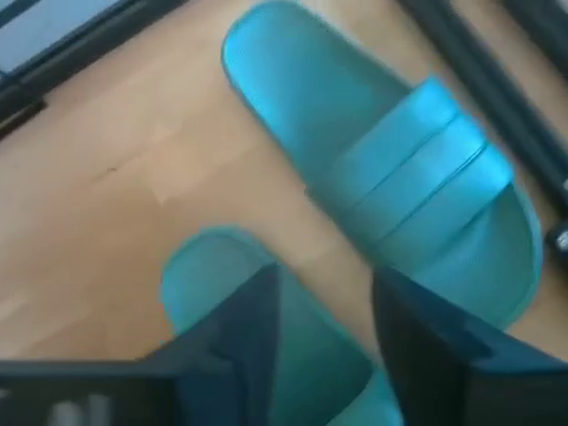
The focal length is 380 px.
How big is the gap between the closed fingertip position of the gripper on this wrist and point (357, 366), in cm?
13.7

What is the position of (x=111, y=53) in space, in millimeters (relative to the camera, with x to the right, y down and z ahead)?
(-148, -137, 334)

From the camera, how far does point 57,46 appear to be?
32.6 cm

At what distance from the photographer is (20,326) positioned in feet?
1.030

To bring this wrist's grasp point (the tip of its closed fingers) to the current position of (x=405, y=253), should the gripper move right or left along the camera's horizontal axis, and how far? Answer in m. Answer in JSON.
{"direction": "right", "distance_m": 0.053}

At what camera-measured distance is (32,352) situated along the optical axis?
30.7 centimetres

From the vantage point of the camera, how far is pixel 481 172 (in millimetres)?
207

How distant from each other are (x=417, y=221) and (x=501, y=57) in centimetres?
14.6

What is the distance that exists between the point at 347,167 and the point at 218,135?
0.424ft

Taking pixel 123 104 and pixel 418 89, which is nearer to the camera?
pixel 418 89

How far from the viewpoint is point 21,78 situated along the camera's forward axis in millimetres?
329

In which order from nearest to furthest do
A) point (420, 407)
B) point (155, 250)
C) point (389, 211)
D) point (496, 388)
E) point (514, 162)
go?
point (496, 388) < point (420, 407) < point (389, 211) < point (514, 162) < point (155, 250)

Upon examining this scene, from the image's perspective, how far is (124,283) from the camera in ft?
0.980

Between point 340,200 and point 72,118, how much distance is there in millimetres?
254

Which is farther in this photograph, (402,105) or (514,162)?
(514,162)

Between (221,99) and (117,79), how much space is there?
9.8 cm

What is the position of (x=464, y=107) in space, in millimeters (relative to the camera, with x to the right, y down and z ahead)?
(125, -73, 263)

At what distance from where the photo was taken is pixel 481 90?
0.823 feet

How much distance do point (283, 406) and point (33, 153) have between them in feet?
0.959

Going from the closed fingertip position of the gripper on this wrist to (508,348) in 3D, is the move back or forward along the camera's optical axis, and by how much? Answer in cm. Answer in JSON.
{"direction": "back", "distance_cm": 5.1}

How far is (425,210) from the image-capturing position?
20.6 cm

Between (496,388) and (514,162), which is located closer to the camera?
(496,388)

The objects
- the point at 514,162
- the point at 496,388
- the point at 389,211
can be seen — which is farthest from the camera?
the point at 514,162

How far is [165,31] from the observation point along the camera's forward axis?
1.067 ft

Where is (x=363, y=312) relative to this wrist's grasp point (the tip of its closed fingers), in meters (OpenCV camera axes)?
(0.040, 0.048, 0.146)

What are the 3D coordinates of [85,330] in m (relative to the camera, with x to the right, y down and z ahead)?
(-0.153, 0.091, 0.300)

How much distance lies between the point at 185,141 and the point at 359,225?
16.3cm
